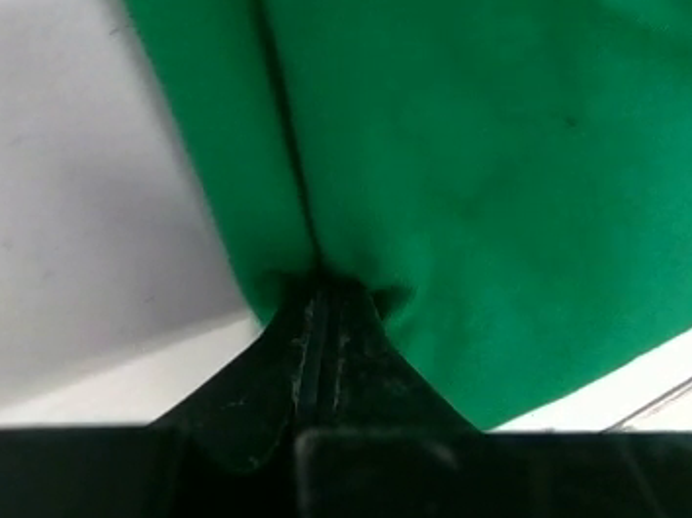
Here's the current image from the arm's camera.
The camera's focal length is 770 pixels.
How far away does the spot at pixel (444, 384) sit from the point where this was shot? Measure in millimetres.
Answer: 159 millimetres.
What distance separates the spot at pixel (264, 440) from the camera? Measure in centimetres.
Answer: 7.5 centimetres.
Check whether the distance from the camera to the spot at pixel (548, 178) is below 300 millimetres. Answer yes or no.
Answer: Yes.
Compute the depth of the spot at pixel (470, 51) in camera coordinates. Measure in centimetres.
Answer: 11.3 centimetres.
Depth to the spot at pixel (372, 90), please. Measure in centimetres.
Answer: 11.5 centimetres.
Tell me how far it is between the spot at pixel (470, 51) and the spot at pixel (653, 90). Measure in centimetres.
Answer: 3.3 centimetres.
